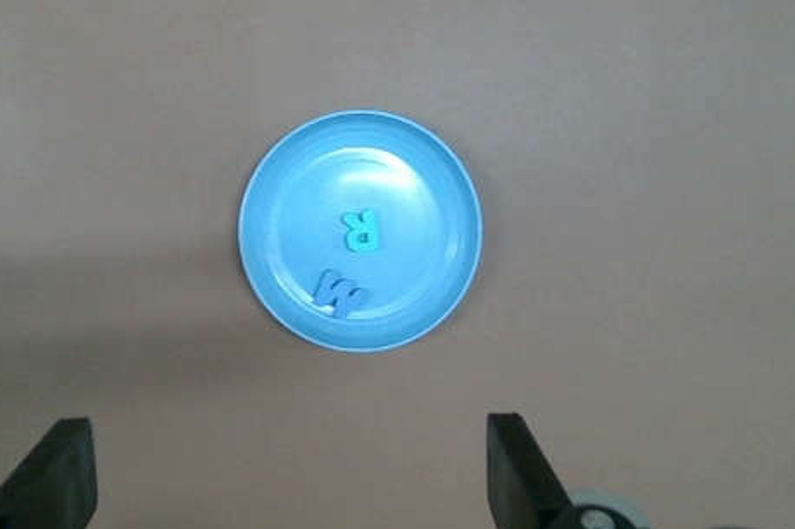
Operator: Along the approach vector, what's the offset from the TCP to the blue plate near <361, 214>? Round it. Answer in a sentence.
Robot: For the fingertips to be even with the blue plate near <361, 214>, the arm must advance 40 cm.
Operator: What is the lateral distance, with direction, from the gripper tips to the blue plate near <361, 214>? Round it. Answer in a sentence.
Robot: Laterally, the blue plate near <361, 214> lies away from the gripper tips by 4 cm to the right.
